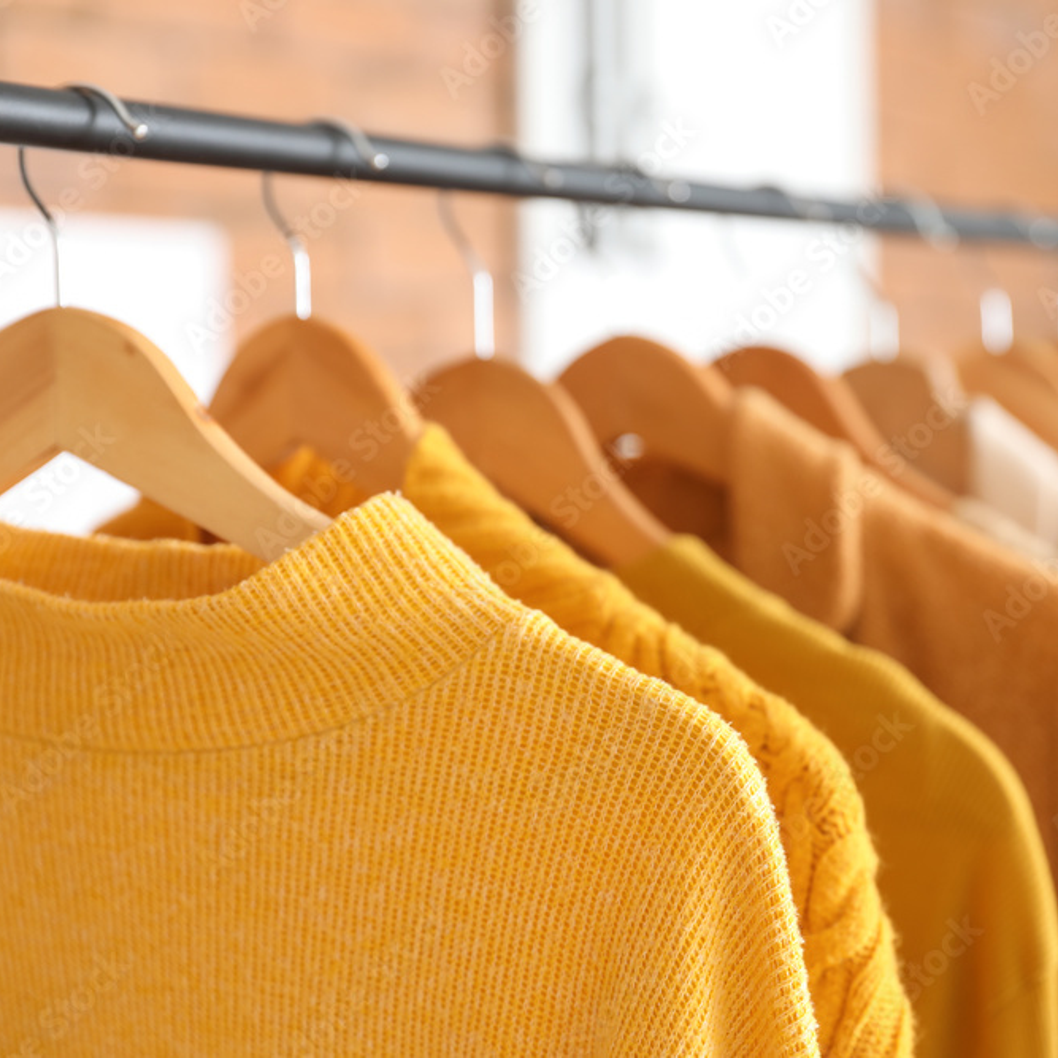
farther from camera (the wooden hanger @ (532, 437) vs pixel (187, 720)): the wooden hanger @ (532, 437)
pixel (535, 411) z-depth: 0.93 meters
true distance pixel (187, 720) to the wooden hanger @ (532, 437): 0.21 meters
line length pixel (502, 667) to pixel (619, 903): 0.08 meters
